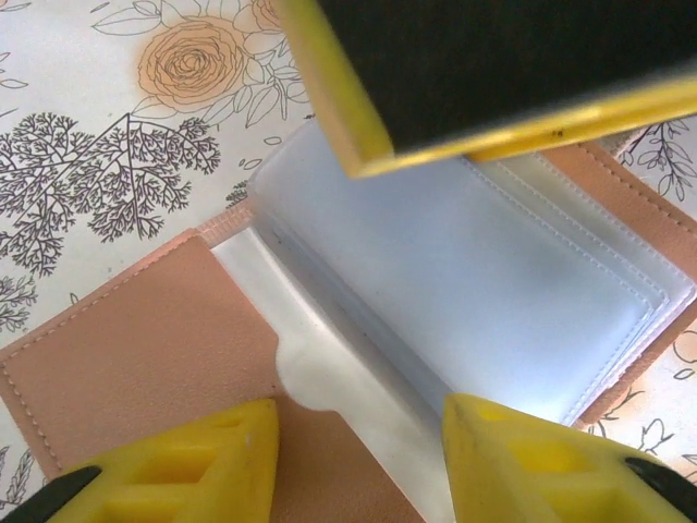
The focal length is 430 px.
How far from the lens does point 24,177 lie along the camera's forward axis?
137 millimetres

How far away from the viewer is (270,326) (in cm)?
10.6

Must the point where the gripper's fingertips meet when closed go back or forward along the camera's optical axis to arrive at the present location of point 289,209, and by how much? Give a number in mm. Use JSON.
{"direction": "forward", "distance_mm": 18}

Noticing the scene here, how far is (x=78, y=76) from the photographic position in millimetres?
150

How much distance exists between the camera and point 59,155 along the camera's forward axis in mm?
139

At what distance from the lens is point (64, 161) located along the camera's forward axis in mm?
138

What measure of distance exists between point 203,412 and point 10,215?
0.09 metres

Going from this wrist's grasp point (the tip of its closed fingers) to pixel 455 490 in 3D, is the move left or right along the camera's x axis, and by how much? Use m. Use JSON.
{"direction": "right", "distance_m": 0.019}

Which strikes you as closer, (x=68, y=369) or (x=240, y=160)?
(x=68, y=369)

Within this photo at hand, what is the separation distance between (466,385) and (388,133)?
0.07 metres

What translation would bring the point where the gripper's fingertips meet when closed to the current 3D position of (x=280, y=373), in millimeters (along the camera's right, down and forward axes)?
(-19, -8, 8)

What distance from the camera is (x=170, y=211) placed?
12.9 centimetres

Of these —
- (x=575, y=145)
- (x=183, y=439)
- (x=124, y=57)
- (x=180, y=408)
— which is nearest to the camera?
(x=183, y=439)

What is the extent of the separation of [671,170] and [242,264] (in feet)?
0.42

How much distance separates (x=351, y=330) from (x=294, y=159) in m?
0.05

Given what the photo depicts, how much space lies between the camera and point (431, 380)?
0.10 metres

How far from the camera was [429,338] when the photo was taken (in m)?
0.10

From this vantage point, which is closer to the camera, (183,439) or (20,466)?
(183,439)

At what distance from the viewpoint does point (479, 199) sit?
0.11m

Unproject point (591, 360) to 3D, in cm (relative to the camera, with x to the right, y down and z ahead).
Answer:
(5.7, 2.3, 9.9)

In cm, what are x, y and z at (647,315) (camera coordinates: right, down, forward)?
(7.1, 1.3, 10.1)

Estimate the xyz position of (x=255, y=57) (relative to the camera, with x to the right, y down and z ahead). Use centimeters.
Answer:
(-3.4, -7.2, 14.8)

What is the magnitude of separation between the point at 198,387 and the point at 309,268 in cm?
3.9

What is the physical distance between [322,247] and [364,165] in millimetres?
62

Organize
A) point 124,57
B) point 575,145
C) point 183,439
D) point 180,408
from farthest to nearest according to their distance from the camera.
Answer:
point 124,57 → point 575,145 → point 180,408 → point 183,439

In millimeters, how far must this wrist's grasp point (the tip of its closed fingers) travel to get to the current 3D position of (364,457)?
10

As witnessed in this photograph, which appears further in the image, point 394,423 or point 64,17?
point 64,17
